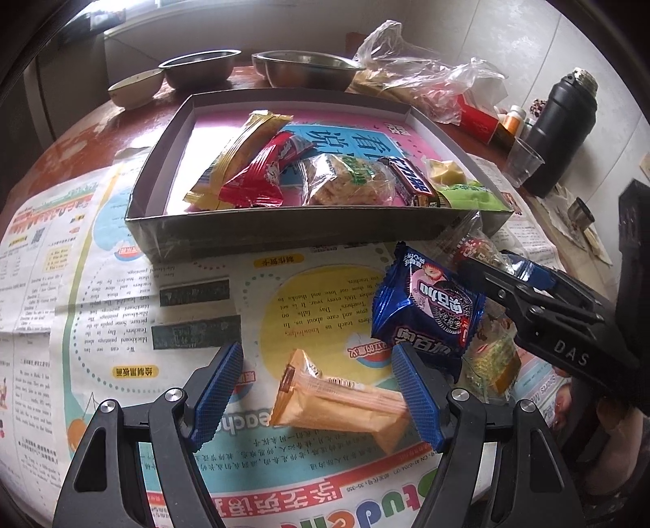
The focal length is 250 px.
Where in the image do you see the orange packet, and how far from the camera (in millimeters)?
[339, 402], 97 millimeters

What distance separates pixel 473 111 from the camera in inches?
14.06

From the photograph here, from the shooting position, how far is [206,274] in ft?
0.462

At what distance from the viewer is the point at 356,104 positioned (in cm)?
27.7

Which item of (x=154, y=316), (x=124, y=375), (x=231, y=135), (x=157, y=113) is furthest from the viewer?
(x=157, y=113)

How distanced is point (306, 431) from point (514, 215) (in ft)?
1.122

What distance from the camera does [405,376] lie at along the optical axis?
0.098m

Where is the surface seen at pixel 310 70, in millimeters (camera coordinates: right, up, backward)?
(-14, 283, -256)

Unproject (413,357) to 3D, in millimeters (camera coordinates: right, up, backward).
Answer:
(41, -34, -100)

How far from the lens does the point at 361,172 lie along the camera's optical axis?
0.502 feet

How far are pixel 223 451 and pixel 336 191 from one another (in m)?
0.158

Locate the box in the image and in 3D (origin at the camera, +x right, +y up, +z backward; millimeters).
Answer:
(284, 234), at (-21, 26, -144)

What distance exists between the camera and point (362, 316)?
0.470 feet

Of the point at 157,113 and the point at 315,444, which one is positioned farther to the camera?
the point at 157,113

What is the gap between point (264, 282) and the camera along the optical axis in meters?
0.145

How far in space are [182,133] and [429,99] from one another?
389 millimetres

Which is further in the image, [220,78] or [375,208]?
[220,78]

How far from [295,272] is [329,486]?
123mm

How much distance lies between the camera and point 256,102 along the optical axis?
24.5 cm
